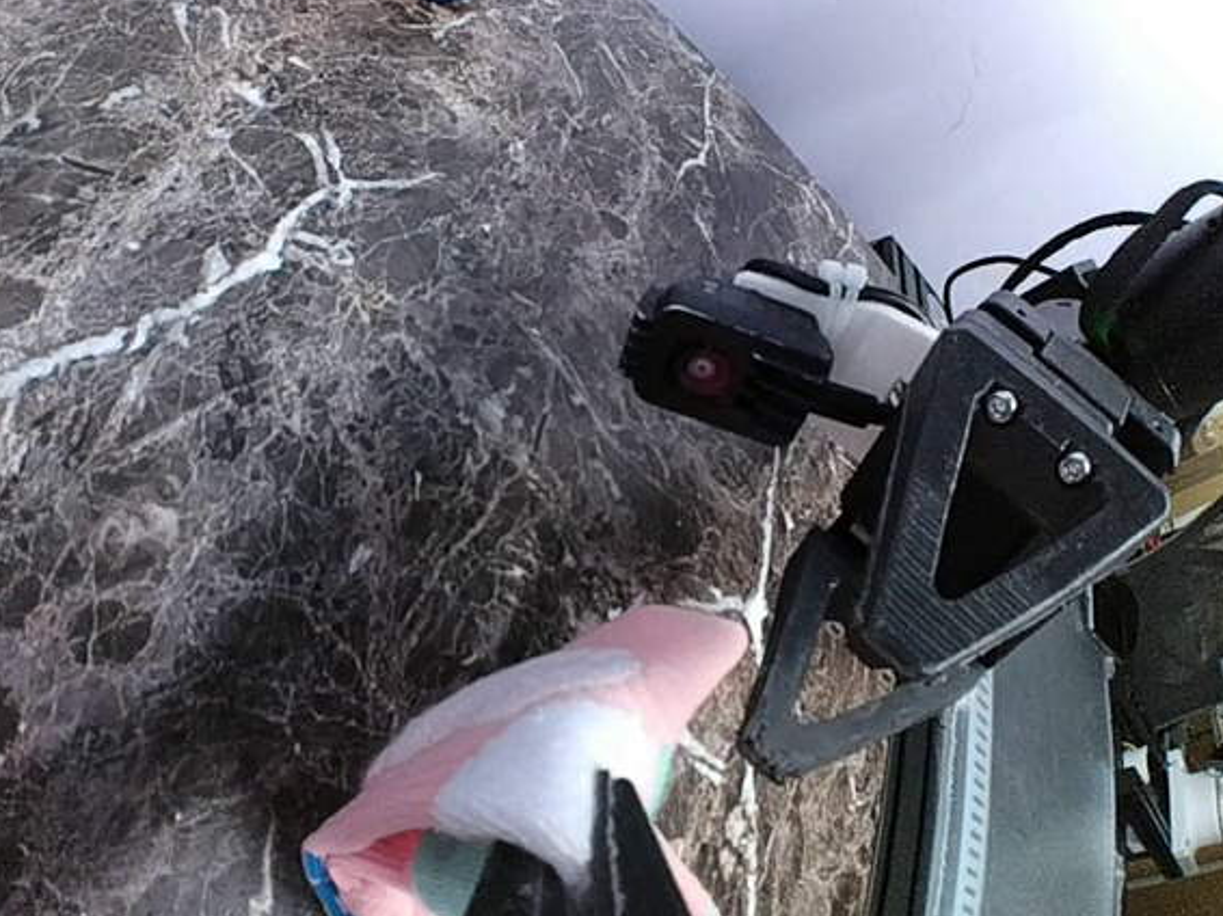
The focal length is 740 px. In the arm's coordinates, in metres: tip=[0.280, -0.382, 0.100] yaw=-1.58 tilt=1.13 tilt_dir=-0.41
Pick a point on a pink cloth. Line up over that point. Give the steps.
Pink cloth: pixel (502, 761)
Spot straight below the gripper: (335, 812)
Gap right in the image ≈ -0.015 m (as if seen from straight overhead; perspective puts the point's pixel right of the landing spot)
Gap up in the image ≈ 0.006 m
Image right, in the arm's axes = (cos(yaw), sin(yaw)) = (cos(-1.58), sin(-1.58)) = (-0.009, -1.000)
Image up, in the arm's axes = (-sin(yaw), cos(yaw)) = (1.000, -0.009)
Move = gap right × image right + gap up × image up = -0.015 × (-0.009, -1.000) + 0.006 × (1.000, -0.009) = (0.006, 0.015) m
New position = tip + move = (0.280, -0.382) + (0.006, 0.015) = (0.286, -0.367) m
Distance to move = √(0.006² + 0.015²) = 0.016 m
Lined up to begin with (within 0.02 m)? 0.016 < 0.02, so yes
